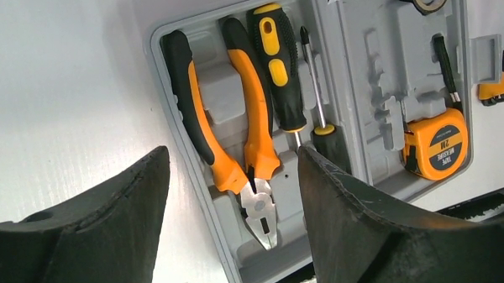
- If you covered the half of the photo that does show the part of the grey hinged plastic tool case at pixel column 375, row 61, which half would stay visible, right or left? Format: JSON
- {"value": "left"}
- The arm sets a ruler down so it separates the pliers at pixel column 250, row 183 from the tape measure at pixel column 435, row 148. Which side of the ruler is the pliers at pixel column 250, row 183 on in the image, left or right? Format: JSON
- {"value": "left"}
- Suppose the picture is reflected across a vertical line. Would the tape measure at pixel column 435, row 148 then sit to the left or right of the pliers at pixel column 250, row 183? Format: JSON
- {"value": "left"}
- From the viewpoint of someone looking out from the camera, is the grey hinged plastic tool case at pixel column 375, row 61 on their left or right? Format: JSON
- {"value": "right"}
